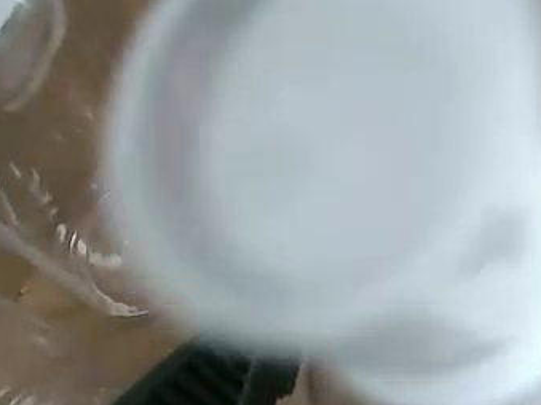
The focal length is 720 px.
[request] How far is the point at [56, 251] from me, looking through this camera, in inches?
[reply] Close to 8.0 in.
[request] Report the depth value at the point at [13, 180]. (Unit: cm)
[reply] Around 18.5 cm.
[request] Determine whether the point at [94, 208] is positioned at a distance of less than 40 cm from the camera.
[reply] yes
